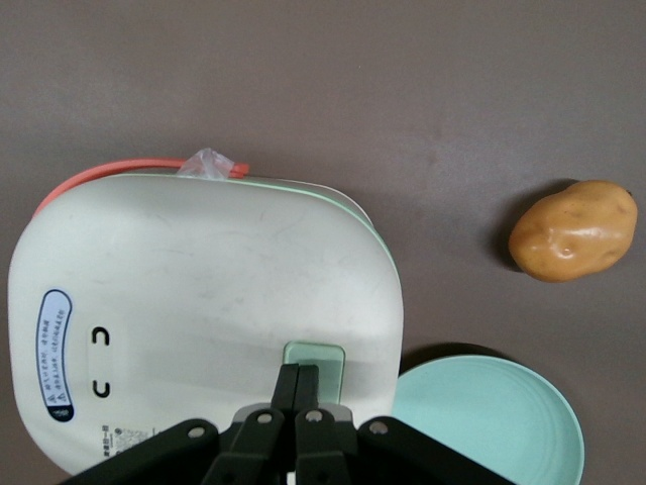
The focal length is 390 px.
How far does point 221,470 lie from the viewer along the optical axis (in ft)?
0.26

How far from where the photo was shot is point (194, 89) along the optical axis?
0.33 meters

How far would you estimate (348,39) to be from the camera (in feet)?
1.03

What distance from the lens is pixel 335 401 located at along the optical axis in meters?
0.17

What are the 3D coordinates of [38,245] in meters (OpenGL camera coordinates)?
(-0.125, -0.001, -0.167)

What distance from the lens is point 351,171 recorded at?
331 mm

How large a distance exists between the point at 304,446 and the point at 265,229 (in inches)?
3.45

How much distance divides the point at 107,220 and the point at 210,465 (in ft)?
0.39

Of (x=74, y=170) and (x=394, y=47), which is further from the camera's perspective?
(x=74, y=170)

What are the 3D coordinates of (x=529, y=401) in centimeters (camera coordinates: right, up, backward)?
(18.1, -14.2, -34.5)

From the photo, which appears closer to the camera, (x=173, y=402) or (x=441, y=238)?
(x=173, y=402)

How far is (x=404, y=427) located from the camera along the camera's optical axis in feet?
0.34

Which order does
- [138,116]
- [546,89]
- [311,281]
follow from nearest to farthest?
[311,281]
[546,89]
[138,116]

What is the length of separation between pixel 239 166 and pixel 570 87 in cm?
27.5

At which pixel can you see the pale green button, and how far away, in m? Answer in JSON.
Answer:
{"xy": [314, 362], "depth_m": 0.163}

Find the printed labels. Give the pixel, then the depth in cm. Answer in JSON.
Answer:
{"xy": [54, 356], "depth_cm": 17.1}

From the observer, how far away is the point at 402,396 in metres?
0.36

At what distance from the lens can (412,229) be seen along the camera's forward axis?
1.101ft
